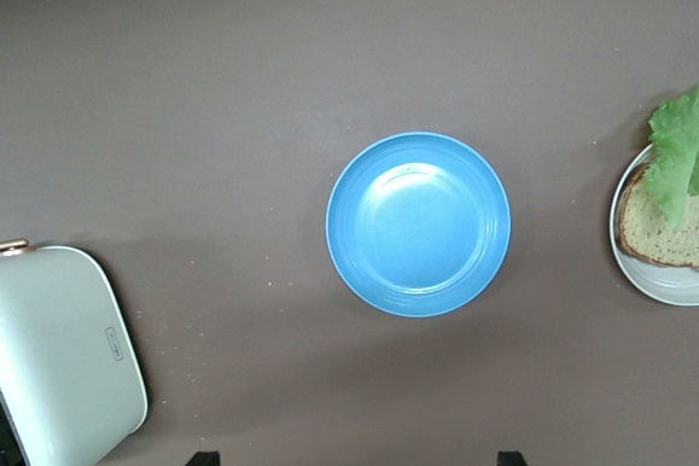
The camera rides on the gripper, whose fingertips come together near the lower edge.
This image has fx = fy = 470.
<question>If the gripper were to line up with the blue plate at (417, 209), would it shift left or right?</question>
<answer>My answer: right.</answer>
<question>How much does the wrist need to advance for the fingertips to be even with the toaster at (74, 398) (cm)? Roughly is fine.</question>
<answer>26 centimetres.</answer>
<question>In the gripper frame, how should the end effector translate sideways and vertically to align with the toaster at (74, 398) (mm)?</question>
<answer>Move 283 millimetres left and 67 millimetres down.</answer>
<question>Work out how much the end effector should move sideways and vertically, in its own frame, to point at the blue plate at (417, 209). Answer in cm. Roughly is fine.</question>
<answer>Move 4 centimetres right and 11 centimetres up.</answer>
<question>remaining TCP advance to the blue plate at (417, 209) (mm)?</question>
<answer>Looks like 363 millimetres.</answer>
